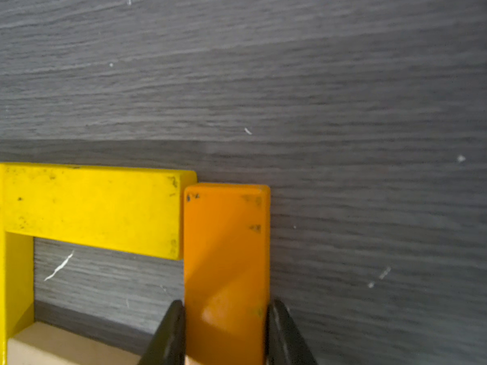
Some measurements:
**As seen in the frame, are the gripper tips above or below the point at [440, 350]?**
above

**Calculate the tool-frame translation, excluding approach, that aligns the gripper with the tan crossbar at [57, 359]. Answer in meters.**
0.076 meters to the left; 0.037 meters down

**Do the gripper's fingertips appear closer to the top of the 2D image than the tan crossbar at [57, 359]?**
yes

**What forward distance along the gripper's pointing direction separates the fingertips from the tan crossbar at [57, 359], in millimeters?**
5 millimeters

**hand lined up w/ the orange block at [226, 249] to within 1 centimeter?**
no

